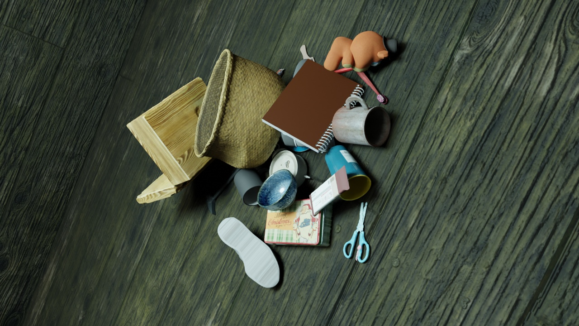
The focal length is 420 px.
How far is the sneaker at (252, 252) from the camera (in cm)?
114.0
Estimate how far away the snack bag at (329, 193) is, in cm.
93.4
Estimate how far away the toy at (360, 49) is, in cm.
100.1
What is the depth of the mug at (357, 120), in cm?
94.7
